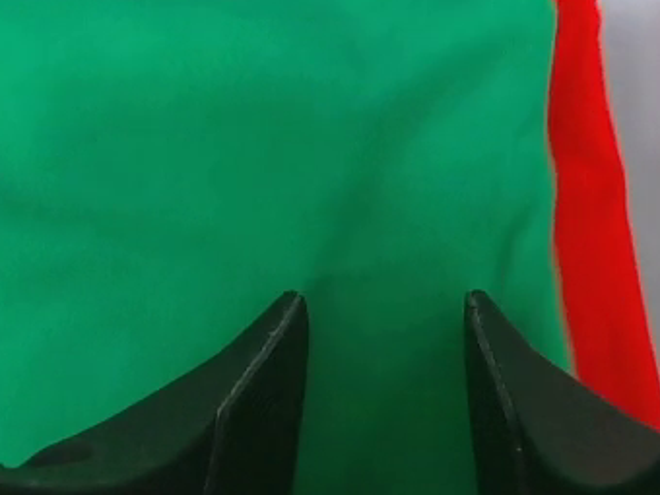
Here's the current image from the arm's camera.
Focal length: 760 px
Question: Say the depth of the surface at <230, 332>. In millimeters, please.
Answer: 158 mm

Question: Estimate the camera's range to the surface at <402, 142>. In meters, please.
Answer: 0.164 m

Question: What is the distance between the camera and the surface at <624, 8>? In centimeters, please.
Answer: 20.2 cm

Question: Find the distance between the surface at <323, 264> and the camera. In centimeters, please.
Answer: 16.1 cm

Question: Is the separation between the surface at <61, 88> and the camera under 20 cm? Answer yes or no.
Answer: yes

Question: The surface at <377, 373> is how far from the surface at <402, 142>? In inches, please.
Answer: 1.9 in

